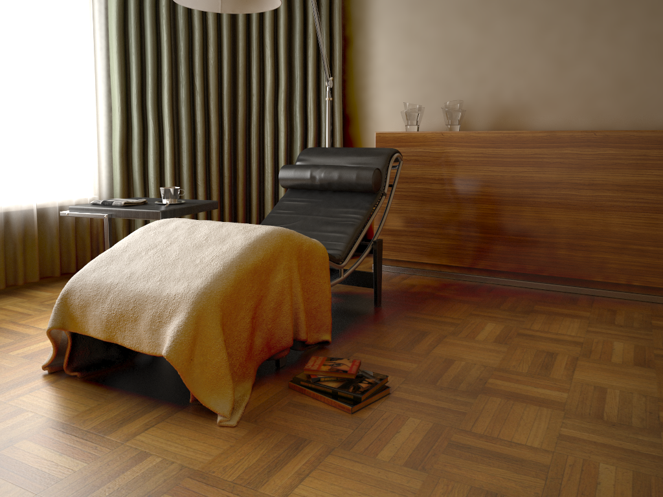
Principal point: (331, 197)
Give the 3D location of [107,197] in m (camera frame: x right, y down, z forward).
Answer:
(-1.43, 0.00, 3.66)

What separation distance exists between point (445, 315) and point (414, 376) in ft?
2.52

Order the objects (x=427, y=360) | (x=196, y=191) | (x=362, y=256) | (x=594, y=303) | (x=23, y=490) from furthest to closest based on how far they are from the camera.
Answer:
(x=196, y=191)
(x=594, y=303)
(x=362, y=256)
(x=427, y=360)
(x=23, y=490)

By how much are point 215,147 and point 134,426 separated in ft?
7.68

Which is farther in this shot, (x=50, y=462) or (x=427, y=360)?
(x=427, y=360)

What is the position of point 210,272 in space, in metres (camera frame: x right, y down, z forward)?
(-0.39, 0.24, 1.82)

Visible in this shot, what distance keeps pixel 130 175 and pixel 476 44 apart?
2.41 meters

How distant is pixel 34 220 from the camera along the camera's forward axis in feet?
10.5

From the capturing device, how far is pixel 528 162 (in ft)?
10.6

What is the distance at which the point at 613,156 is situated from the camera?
302 cm

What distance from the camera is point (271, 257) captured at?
2.00 meters

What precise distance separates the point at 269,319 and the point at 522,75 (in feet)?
8.09

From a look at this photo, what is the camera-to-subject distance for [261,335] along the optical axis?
6.52 feet

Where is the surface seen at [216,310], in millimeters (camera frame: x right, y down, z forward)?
(-351, 346, 1749)

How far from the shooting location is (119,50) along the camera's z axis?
3.53 metres

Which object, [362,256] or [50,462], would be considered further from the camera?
[362,256]

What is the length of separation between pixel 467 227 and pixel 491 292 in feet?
1.41

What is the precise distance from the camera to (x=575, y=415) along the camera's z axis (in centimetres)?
174

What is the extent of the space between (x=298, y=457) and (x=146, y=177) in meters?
2.60

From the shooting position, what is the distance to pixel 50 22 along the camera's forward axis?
10.7 feet

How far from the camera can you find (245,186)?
3.91m

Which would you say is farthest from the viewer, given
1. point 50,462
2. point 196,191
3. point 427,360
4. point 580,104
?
point 196,191

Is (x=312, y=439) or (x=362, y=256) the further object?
(x=362, y=256)
